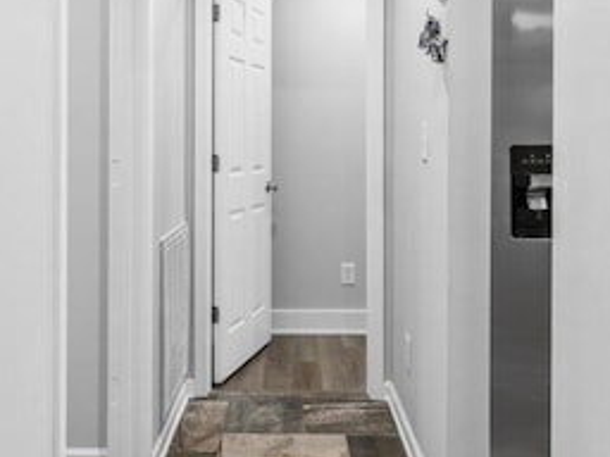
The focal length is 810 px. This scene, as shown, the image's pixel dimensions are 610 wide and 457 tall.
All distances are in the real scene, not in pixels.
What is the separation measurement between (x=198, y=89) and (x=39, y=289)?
2.41m

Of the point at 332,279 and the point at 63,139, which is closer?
the point at 63,139

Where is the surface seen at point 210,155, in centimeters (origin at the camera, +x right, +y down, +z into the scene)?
(-47, -37, 402)

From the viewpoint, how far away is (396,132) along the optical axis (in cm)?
385

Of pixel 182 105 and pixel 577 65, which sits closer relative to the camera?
pixel 577 65

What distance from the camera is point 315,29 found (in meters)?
5.21

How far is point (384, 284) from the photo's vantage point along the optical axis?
162 inches

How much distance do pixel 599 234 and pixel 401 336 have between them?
242 centimetres

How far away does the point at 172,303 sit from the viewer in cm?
349

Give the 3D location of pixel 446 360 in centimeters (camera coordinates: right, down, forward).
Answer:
(44, 41, 264)

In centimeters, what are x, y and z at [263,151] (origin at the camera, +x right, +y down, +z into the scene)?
(-25, -46, 478)

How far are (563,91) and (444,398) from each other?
4.64ft

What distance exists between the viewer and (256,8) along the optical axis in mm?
4472

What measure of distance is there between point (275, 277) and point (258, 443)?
196 centimetres

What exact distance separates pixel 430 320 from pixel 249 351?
195cm

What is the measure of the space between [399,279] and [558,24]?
2.37 m

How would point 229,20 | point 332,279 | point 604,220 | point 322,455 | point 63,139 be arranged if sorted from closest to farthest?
point 604,220, point 63,139, point 322,455, point 229,20, point 332,279

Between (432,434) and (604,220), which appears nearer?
(604,220)

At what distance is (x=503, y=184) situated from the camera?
302 cm

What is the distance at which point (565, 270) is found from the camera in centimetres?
154

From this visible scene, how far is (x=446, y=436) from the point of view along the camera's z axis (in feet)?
8.80

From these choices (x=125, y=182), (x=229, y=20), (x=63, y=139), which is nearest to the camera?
(x=63, y=139)

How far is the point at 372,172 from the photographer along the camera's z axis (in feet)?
13.1
